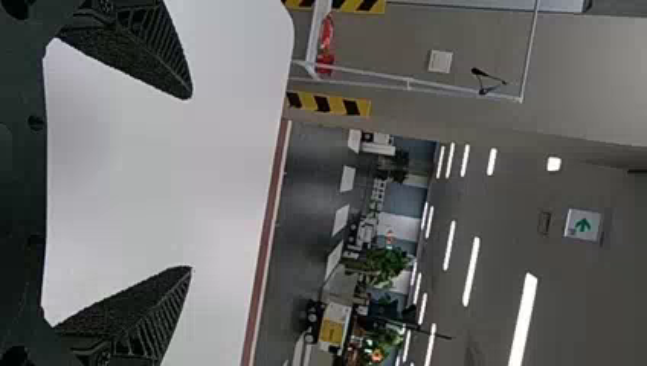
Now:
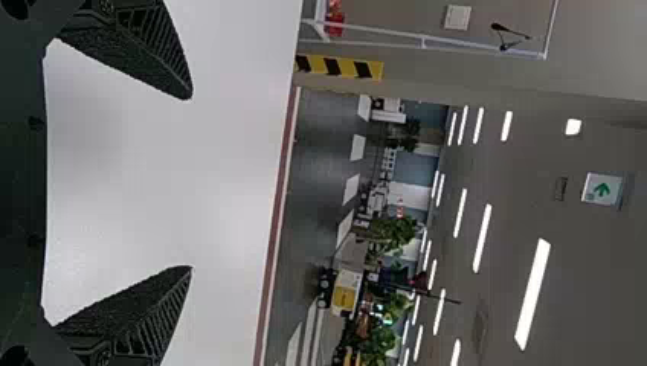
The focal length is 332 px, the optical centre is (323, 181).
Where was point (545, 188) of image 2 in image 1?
[530, 222]
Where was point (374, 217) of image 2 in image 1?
[364, 248]
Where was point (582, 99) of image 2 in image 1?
[558, 140]
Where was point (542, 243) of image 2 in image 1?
[529, 277]
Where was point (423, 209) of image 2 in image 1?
[413, 241]
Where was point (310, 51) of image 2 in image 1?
[301, 88]
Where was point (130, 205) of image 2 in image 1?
[122, 254]
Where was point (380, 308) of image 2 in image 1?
[370, 344]
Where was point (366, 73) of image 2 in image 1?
[355, 111]
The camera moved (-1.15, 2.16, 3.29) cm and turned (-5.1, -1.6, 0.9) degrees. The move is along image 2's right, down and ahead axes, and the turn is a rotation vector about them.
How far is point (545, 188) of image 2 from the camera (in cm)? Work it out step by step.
Match in image 1: (530, 222)
Lens distortion: small
Without the rotation = (530, 222) rotated by (5.1, 1.6, -0.9) degrees = (542, 189)
Disparity in x = 542 − 545 = -3 px, too small to triangulate
Depth ≈ 386.5 cm
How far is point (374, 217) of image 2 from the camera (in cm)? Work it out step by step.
Match in image 1: (364, 248)
Lens distortion: small
Without the rotation = (364, 248) rotated by (5.1, 1.6, -0.9) degrees = (374, 217)
Disparity in x = 374 − 374 = 0 px, too small to triangulate
Depth ≈ 953.4 cm
